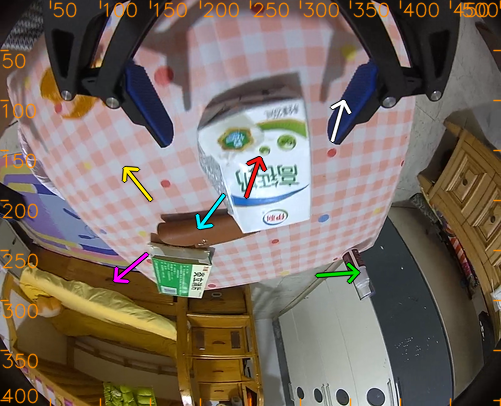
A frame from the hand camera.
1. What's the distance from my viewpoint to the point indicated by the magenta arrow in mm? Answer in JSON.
{"value_mm": 971}
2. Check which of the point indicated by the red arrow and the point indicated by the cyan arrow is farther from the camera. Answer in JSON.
{"value": "point indicated by the cyan arrow"}
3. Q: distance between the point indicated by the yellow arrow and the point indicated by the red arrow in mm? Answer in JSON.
{"value_mm": 126}
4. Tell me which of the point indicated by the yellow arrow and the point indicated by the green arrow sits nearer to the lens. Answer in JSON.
{"value": "point indicated by the yellow arrow"}
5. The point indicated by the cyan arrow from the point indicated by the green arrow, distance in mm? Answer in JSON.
{"value_mm": 266}
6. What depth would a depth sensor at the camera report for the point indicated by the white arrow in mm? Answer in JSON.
{"value_mm": 86}
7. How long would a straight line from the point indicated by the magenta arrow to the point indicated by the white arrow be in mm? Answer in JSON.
{"value_mm": 1454}
